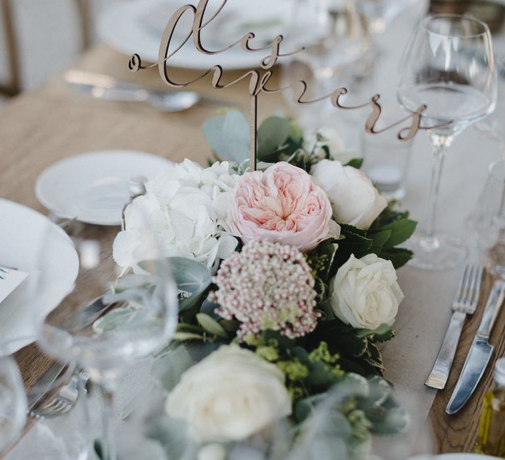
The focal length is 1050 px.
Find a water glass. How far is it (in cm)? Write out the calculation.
Position in the image: (448, 109)
Edges: (432, 269), (452, 16)
Apparent size = sqrt((452 - 432)**2 + (269 - 16)**2) = 254 px
Real size ~ 21.8 cm
Distance from the camera = focal length * real size / apparent size = 1050 * 21.8 / 254 = 90.1 cm
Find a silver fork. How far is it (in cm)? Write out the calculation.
Position in the image: (456, 324)
Edges: (434, 387), (477, 266)
Apparent size = sqrt((477 - 434)**2 + (387 - 266)**2) = 128 px
Real size ~ 10.4 cm
Distance from the camera = focal length * real size / apparent size = 1050 * 10.4 / 128 = 85.3 cm
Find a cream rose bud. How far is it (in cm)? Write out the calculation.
Position in the image: (229, 396)
Edges: (166, 408), (285, 386)
Apparent size = sqrt((285 - 166)**2 + (408 - 386)**2) = 121 px
Real size ~ 7.2 cm
Distance from the camera = focal length * real size / apparent size = 1050 * 7.2 / 121 = 62.5 cm
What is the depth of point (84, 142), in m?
1.095
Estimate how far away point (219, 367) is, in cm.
63.7
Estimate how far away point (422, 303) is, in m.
0.864
